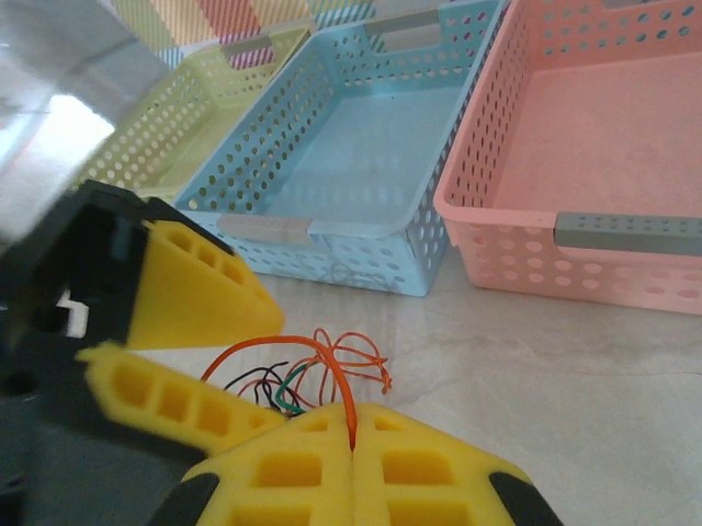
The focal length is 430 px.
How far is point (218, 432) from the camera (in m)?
0.117
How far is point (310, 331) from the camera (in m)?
0.322
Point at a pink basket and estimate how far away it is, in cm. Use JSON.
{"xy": [581, 130], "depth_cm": 35.1}
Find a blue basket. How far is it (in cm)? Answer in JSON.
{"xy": [318, 186], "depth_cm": 43.0}
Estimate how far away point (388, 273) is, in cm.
29.0
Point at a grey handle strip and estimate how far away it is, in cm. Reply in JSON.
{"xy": [649, 235], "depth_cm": 18.3}
